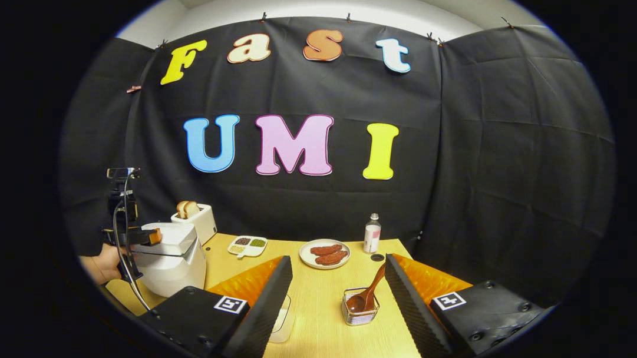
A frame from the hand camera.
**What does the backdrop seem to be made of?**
It seems to be made of black fabric.

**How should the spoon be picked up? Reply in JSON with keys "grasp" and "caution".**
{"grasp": "pinch the upright handle", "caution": "lift it slowly so the container doesn't tip or spill"}

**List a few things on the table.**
Bottle, plate of food, divided dish, spoon, white appliance

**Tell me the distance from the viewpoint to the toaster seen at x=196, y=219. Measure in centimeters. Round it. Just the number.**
68

